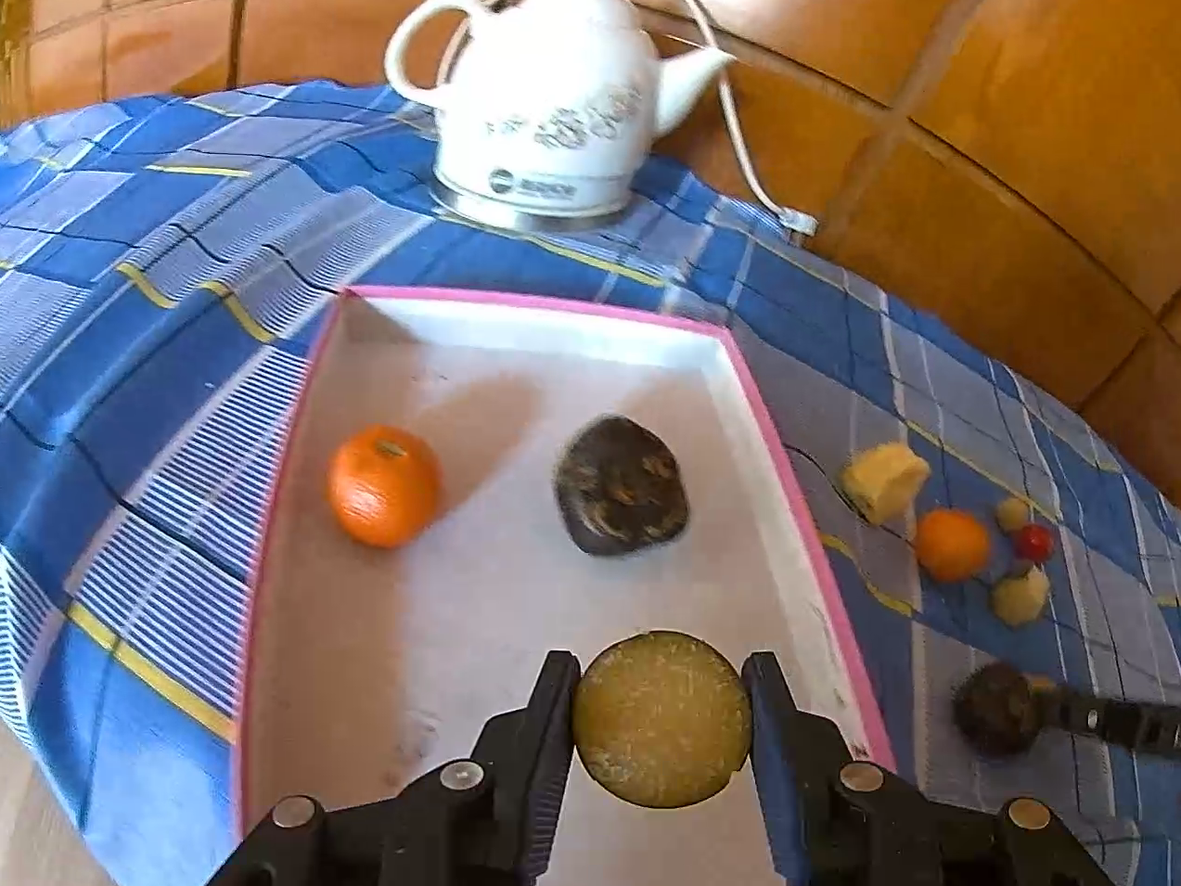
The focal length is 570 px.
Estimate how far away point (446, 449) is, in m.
0.212
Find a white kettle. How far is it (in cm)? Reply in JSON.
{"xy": [552, 121], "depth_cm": 28.0}
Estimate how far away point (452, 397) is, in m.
0.229
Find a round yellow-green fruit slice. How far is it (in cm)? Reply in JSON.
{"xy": [661, 720], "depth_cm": 9.7}
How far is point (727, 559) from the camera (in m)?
0.226
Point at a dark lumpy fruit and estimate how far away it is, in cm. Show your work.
Pixel: (622, 497)
Opposite edges: (598, 419), (637, 551)
Apparent size = √((637 − 598)² + (551 − 419)²) = 138 px
True size ≈ 4.9 cm
Distance = focal length × true size / apparent size = 570 × 4.9 / 138 = 20.2 cm
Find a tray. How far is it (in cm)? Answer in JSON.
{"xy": [737, 473], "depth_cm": 25.5}
